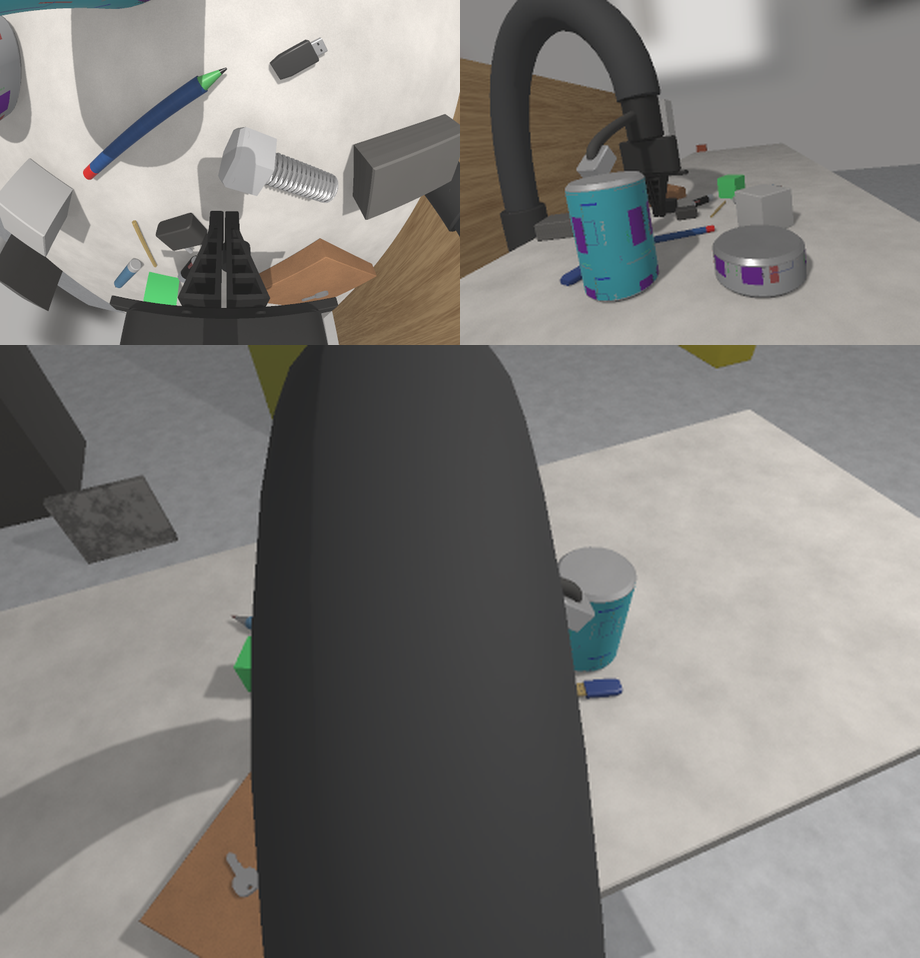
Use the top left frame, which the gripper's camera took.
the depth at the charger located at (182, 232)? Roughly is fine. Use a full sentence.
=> From the lens, the charger located at (182, 232) is about 15 centimetres away.
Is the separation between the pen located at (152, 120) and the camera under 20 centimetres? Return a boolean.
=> True
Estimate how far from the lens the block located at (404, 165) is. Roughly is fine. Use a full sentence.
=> The block located at (404, 165) is at a depth of 10 centimetres.
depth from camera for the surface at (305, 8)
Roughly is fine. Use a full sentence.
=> From where the picture was taken, the surface at (305, 8) is about 8 centimetres away.
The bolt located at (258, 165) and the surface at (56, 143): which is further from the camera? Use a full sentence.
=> Of the bolt located at (258, 165) and the surface at (56, 143), the one with the larger depth is the surface at (56, 143).
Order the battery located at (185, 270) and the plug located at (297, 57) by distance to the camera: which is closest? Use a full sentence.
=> Comparing the battery located at (185, 270) and the plug located at (297, 57), the smaller distance from the camera belongs to the plug.
